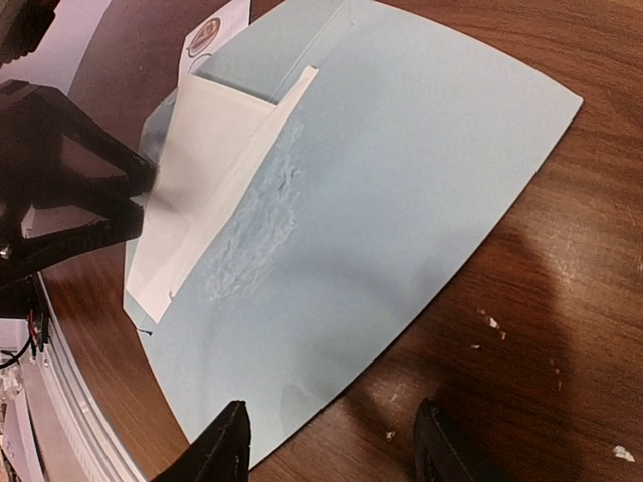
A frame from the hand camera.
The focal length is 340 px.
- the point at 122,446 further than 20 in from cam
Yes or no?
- No
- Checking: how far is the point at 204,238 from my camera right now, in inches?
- 6.1 in
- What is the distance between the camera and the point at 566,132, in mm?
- 81 mm
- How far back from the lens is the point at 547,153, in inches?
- 3.3 in
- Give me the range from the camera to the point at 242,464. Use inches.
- 3.2 in
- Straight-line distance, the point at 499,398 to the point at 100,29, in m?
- 0.665 m
